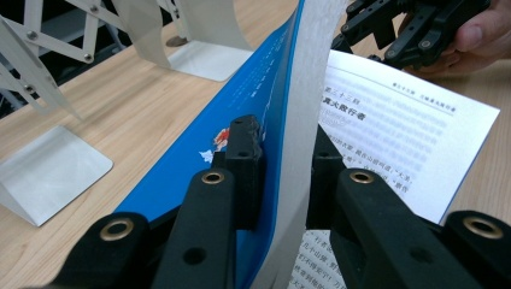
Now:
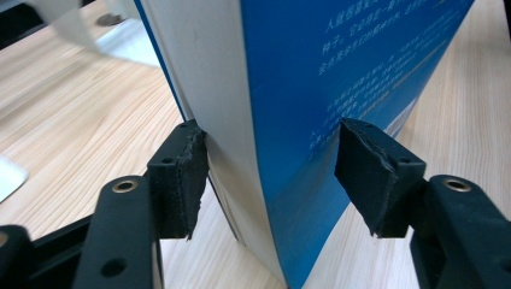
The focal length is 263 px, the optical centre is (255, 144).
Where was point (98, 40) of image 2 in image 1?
[168, 58]
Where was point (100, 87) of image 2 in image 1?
[169, 96]
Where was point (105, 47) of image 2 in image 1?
[173, 64]
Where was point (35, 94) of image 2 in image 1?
[119, 101]
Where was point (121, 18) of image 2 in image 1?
[186, 40]
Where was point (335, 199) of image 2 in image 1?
hidden
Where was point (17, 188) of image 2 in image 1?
[106, 173]
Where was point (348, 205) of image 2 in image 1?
hidden
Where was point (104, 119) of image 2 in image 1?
[171, 123]
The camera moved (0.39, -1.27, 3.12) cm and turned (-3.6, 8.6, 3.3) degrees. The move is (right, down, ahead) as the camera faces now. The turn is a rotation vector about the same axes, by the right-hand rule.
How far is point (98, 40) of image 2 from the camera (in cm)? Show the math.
Same point in image 1: (168, 58)
Lens distortion: small
Without the rotation = (168, 58) rotated by (3.6, -8.6, -3.3) degrees = (113, 40)
Disparity in x = 113 − 98 = 15 px
Pixels from centre = 113 − 255 = -142 px
Depth = (focal length × move right − pixels from centre × move ahead) ÷ disparity = (263 × 0.39 − (-142) × 3.12) ÷ 15 = (102.57 − (-443.04)) ÷ 15 = 545.61 ÷ 15 = 36.4 cm
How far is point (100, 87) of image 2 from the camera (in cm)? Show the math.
Same point in image 1: (169, 96)
Lens distortion: small
Without the rotation = (169, 96) rotated by (3.6, -8.6, -3.3) degrees = (118, 82)
Disparity in x = 118 − 100 = 18 px
Pixels from centre = 118 − 255 = -137 px
Depth = (focal length × move right − pixels from centre × move ahead) ÷ disparity = (263 × 0.39 − (-137) × 3.12) ÷ 18 = (102.57 − (-427.44)) ÷ 18 = 530.01 ÷ 18 = 29.4 cm
